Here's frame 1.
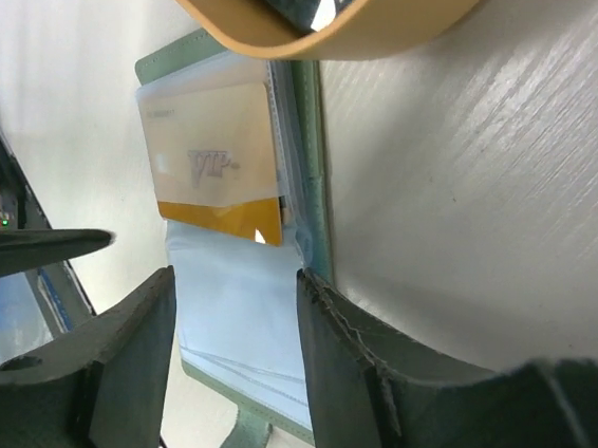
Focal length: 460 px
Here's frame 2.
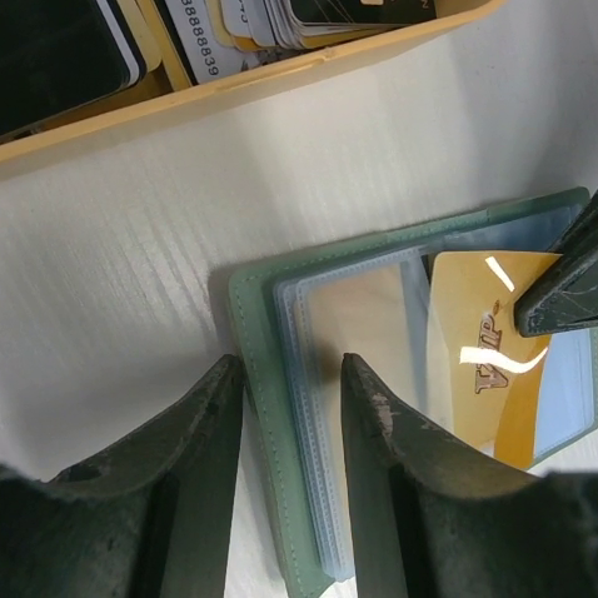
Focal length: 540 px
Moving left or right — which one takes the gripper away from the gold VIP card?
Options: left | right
left

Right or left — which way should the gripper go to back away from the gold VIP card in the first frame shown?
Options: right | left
right

